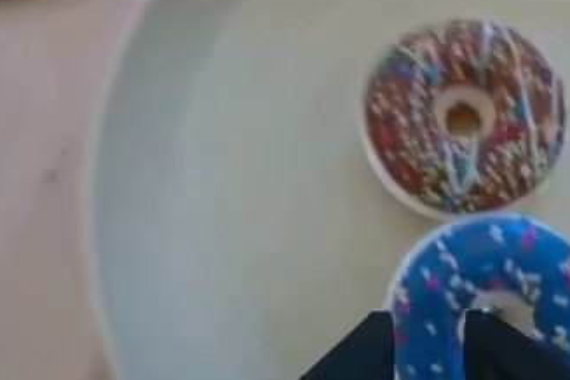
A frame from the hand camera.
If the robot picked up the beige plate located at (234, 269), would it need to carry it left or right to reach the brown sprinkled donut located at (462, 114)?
right

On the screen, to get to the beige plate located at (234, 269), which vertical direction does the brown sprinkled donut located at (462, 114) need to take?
down

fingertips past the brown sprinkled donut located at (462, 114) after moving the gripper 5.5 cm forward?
yes

